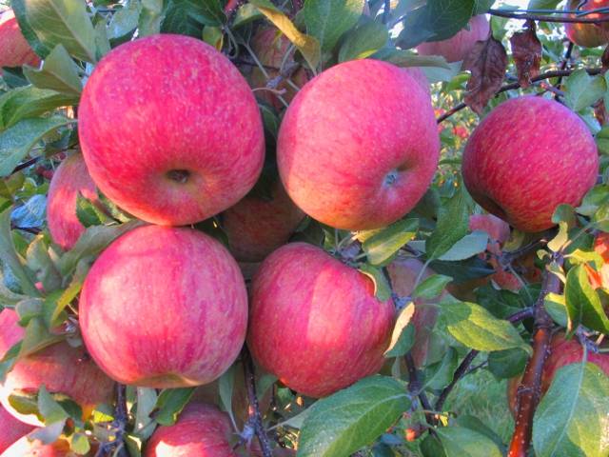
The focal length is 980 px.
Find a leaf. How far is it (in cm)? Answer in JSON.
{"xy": [480, 327], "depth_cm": 46.2}
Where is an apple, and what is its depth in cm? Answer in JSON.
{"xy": [169, 129], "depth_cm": 42.3}
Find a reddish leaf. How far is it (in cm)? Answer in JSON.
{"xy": [484, 72], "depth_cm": 58.4}
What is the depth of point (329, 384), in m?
0.48
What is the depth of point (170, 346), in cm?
43.7
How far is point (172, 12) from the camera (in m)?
0.48
